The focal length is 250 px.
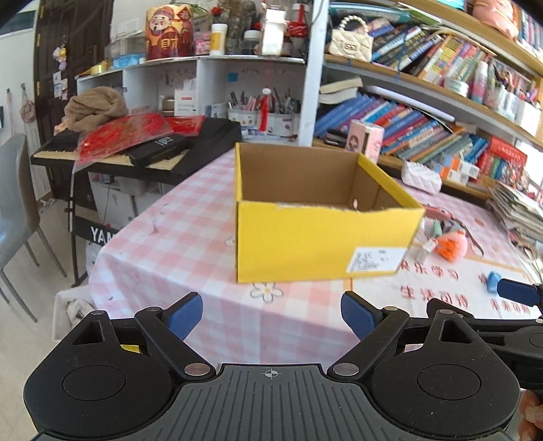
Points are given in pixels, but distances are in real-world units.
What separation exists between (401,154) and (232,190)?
0.60m

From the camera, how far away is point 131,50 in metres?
0.82

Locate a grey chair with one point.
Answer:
(17, 204)

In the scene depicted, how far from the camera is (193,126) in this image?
71.7cm

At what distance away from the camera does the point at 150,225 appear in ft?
1.30

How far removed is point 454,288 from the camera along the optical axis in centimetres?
33.5

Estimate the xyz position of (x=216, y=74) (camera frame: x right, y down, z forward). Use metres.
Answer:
(-0.225, -0.639, 0.848)

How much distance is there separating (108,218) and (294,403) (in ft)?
5.01

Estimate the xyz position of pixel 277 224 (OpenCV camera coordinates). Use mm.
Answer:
(5, -10, 268)

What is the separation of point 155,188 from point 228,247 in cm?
88.7

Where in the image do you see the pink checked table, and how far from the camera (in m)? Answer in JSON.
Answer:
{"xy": [190, 237], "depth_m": 0.380}

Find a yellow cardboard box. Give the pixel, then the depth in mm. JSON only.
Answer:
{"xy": [322, 237], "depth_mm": 287}

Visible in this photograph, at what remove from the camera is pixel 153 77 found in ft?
3.14

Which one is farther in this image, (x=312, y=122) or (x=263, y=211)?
(x=312, y=122)

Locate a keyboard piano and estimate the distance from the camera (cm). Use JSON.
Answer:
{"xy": [107, 168], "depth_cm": 60.8}

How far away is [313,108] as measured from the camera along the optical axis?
68.4 centimetres

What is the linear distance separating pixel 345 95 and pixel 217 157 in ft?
1.41

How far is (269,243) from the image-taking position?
0.28 meters

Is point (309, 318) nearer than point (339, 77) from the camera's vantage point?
Yes

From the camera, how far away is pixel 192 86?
2.687ft

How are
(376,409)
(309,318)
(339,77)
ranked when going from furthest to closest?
1. (339,77)
2. (309,318)
3. (376,409)
